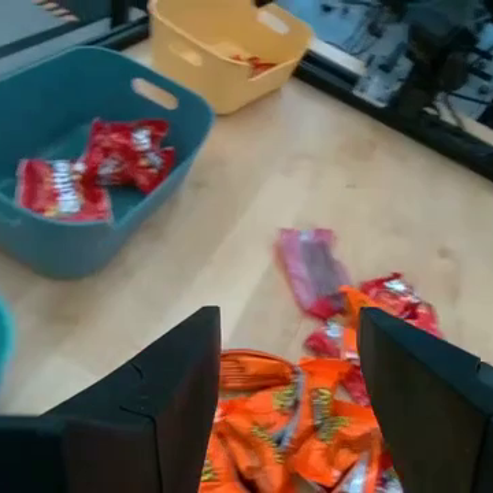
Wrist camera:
Fill the blank with left or right so the sentence is incorrect for the camera view: 'The gripper is not to the ___ of the red wrapper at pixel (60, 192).'
right

Want the red wrapper closer to the image centre? Push it from which side, right or left?
left

